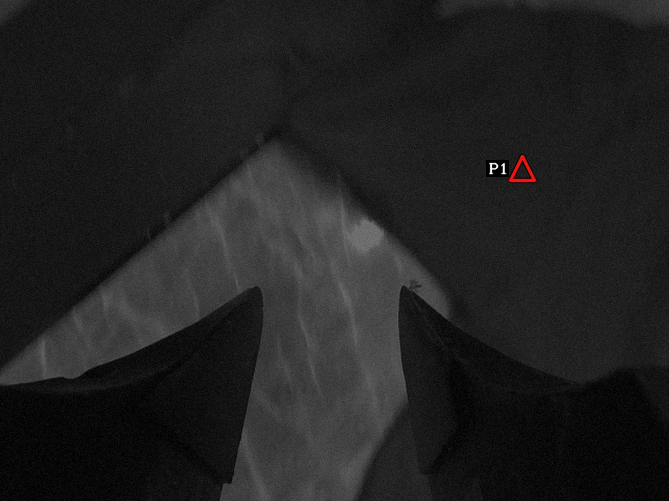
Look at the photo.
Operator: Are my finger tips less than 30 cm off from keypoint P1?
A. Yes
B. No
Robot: A. Yes
